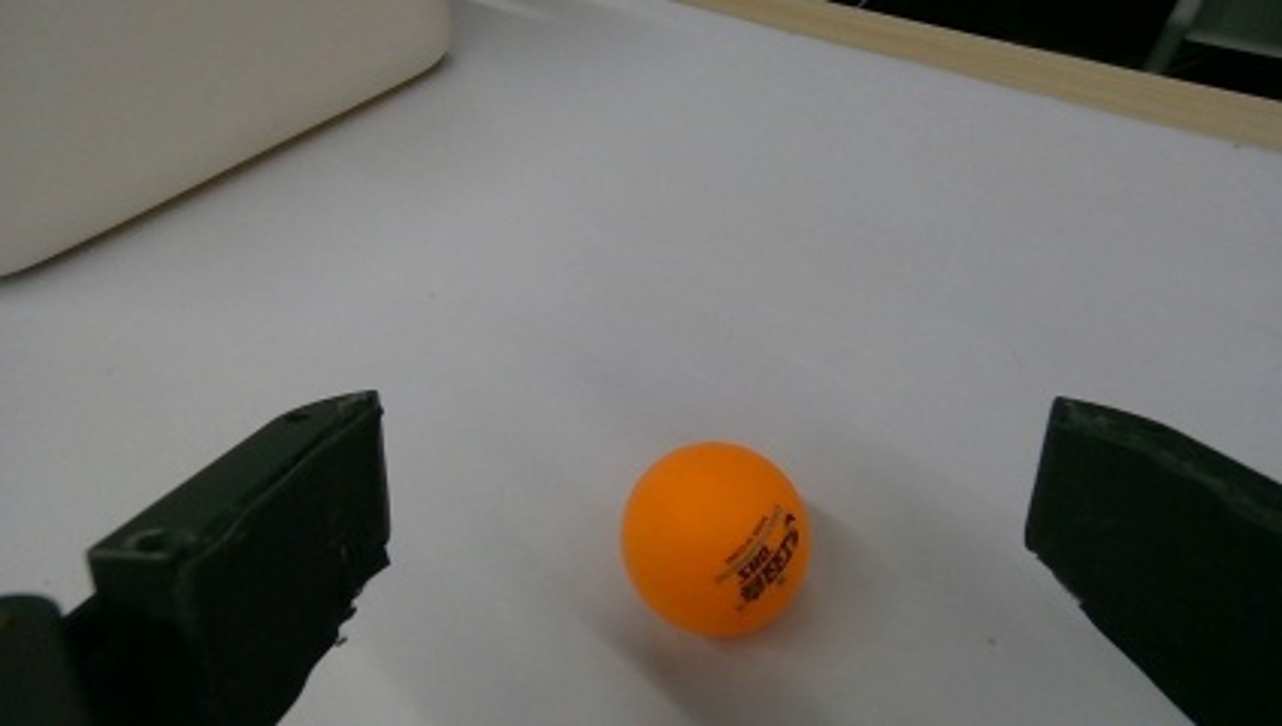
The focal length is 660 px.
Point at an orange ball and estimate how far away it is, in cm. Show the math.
Location: (715, 515)
Edge pixels: (716, 443), (716, 633)
Size in pixels = 633 - 443 = 190 px
Physical size ≈ 3.8 cm
Distance = focal length × physical size / size in pixels = 660 × 3.8 / 190 = 13.2 cm
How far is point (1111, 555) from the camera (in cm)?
7.9
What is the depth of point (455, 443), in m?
0.184
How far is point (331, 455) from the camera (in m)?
0.064
